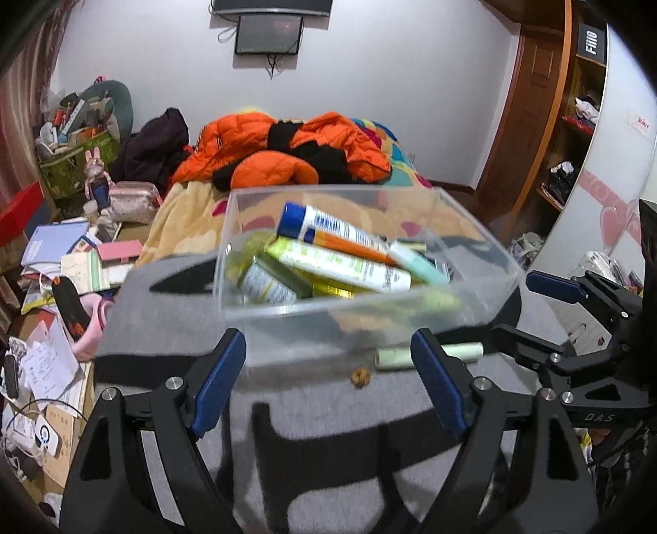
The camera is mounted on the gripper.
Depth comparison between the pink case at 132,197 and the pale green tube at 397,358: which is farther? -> The pink case lies farther out.
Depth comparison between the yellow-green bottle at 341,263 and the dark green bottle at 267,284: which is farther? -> The yellow-green bottle lies farther out.
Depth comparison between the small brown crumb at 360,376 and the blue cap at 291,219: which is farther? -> The blue cap lies farther out.
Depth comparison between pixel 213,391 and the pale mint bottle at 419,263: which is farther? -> The pale mint bottle at 419,263 lies farther out.
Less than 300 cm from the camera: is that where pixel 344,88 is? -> Yep.
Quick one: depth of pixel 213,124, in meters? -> Roughly 0.672 m from the viewpoint.
